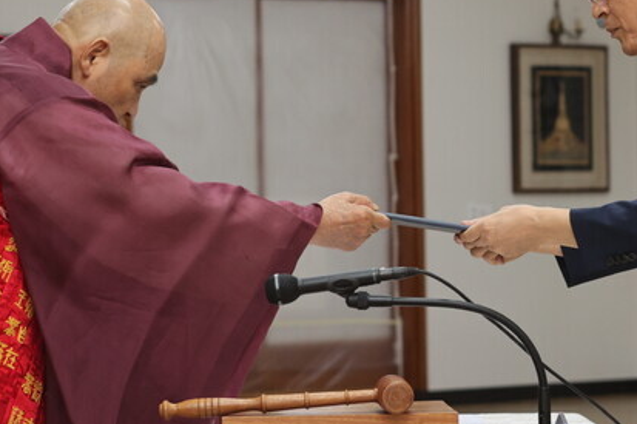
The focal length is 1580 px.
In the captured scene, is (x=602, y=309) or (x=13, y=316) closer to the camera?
(x=13, y=316)

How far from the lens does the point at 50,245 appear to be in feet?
8.00

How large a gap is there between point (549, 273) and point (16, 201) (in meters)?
7.02

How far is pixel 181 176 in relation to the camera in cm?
240

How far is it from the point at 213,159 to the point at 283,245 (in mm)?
6088

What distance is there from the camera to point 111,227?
239 cm

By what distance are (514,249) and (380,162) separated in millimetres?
6648

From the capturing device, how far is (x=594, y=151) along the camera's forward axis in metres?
9.36

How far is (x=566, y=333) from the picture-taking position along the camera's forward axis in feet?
30.5

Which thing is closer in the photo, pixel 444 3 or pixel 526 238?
pixel 526 238

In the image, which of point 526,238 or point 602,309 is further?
point 602,309

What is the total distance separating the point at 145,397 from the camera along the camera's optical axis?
246 cm

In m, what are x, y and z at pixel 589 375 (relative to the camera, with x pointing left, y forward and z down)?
(-1.60, 9.35, 0.97)

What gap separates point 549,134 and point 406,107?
94cm

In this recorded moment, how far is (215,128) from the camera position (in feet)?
27.9

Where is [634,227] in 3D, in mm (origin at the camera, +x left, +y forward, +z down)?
(-456, 2273, 22)

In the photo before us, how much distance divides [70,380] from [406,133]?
6570 millimetres

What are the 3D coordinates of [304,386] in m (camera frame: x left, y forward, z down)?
(0.08, 8.73, 0.96)

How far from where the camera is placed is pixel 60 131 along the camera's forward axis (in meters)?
2.40

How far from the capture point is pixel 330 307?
8.74m

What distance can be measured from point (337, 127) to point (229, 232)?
6.50m
